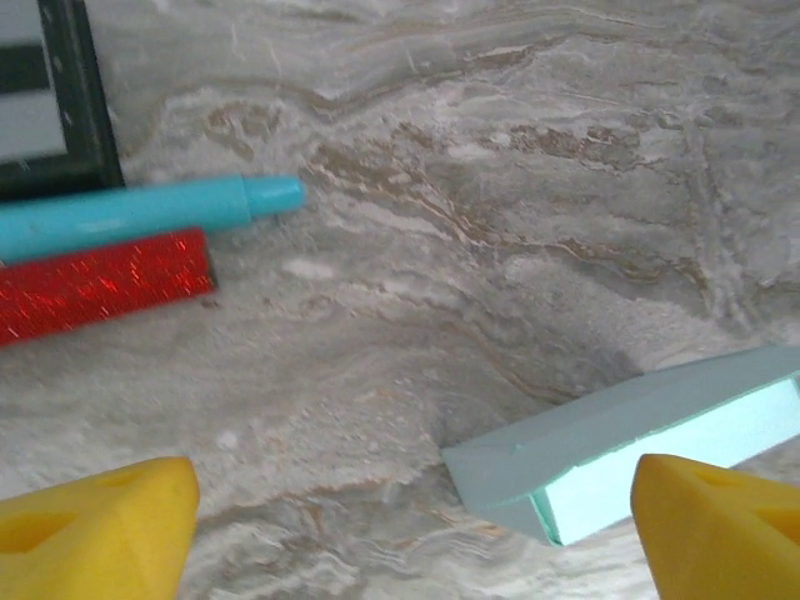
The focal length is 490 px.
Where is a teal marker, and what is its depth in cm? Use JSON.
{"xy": [138, 211], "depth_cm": 27.7}
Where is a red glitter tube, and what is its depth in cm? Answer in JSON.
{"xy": [100, 284], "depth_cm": 25.8}
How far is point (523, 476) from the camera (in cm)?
18.1
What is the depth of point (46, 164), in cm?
26.6
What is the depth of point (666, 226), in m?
0.391
